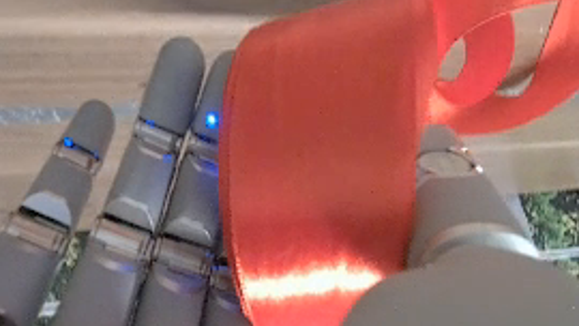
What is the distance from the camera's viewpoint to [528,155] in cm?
58.4

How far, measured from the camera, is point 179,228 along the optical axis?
119 millimetres

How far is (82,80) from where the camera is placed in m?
0.27

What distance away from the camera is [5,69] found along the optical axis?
0.25m

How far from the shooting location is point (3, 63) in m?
0.24

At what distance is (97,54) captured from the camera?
25.7 centimetres

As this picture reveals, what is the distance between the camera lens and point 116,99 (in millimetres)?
297

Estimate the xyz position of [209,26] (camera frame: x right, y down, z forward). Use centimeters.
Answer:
(-4.3, -6.3, 25.8)

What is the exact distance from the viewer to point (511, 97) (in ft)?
1.28

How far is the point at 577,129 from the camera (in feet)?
1.75
